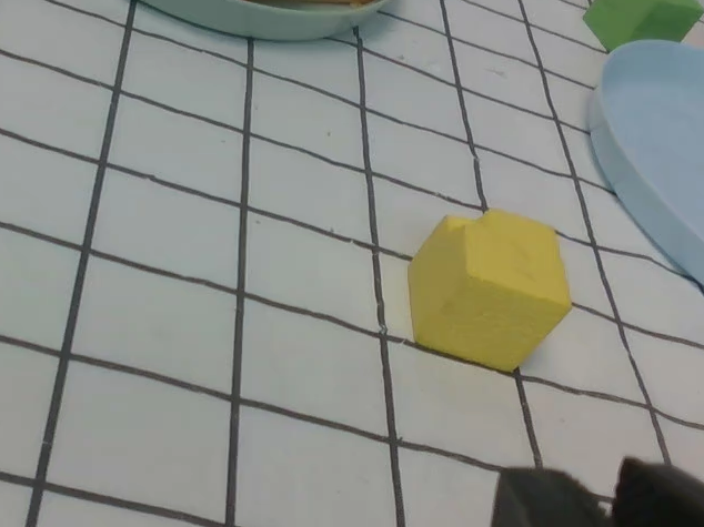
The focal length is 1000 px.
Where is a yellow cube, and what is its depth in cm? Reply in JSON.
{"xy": [486, 291], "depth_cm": 29.6}
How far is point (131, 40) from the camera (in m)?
0.368
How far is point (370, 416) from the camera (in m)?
0.286
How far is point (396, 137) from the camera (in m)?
0.388
